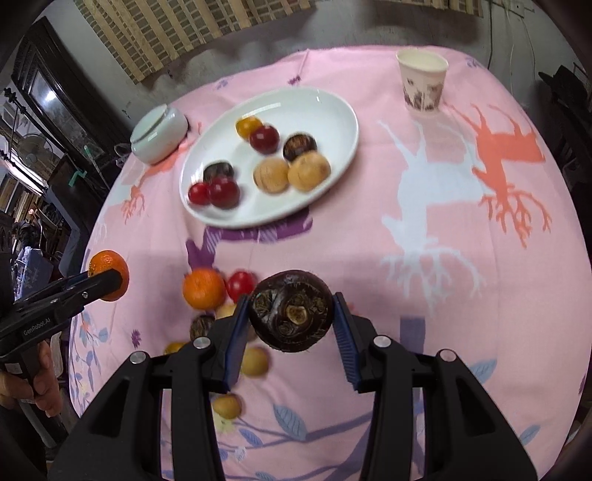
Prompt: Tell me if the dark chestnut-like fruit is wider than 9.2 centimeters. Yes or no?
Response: No.

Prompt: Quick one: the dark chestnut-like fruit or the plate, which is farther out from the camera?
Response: The plate.

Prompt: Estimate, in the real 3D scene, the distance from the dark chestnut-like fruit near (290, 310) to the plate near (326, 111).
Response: 28.5 centimeters.

